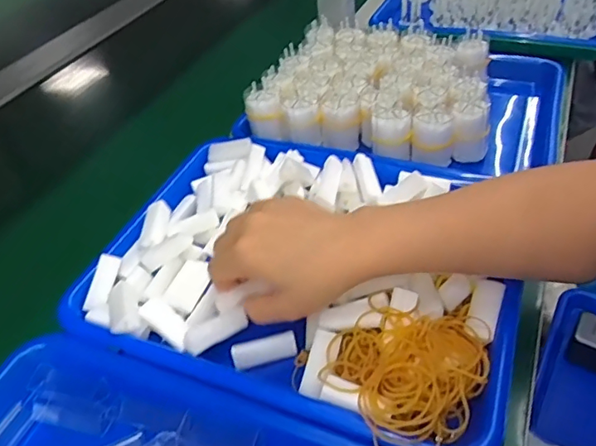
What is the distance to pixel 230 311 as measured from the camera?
1.287 ft

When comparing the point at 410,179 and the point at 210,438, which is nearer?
the point at 210,438

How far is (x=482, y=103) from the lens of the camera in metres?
0.484

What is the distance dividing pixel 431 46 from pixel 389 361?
15.33 inches

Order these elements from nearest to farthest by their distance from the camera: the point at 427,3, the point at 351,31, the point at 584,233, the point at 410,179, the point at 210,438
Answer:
the point at 584,233 → the point at 210,438 → the point at 410,179 → the point at 351,31 → the point at 427,3

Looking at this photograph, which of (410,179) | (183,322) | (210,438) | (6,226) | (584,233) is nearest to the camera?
(584,233)

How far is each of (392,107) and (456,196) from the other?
0.188 meters

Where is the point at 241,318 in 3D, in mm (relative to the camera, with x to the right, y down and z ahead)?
(-41, 70, 388)

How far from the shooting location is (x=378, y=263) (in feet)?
1.096

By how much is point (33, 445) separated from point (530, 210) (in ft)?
1.174

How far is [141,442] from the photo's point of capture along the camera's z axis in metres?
0.344

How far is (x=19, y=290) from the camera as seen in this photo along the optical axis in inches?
56.76

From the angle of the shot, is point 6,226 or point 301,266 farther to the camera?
point 6,226

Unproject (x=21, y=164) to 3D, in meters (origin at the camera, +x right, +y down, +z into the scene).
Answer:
(-0.776, -0.167, 1.489)

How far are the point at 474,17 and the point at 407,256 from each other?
511mm

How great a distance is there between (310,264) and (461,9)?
1.970 ft

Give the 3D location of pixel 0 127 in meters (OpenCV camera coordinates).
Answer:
(-0.814, -0.266, 1.451)

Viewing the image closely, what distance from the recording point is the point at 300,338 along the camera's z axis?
15.12 inches

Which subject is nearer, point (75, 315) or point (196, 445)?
point (196, 445)

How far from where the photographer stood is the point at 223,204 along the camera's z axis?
1.549 feet

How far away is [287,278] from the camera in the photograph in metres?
0.341

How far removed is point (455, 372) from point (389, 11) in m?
0.574

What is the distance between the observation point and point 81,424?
36.8 centimetres
